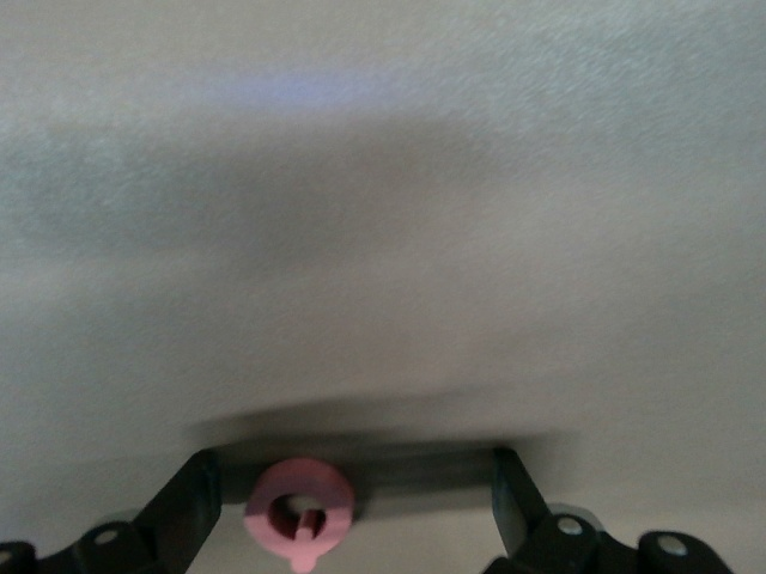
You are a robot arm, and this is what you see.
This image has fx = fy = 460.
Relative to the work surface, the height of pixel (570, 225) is 0.0 centimetres.
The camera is 12.0 centimetres above the work surface.
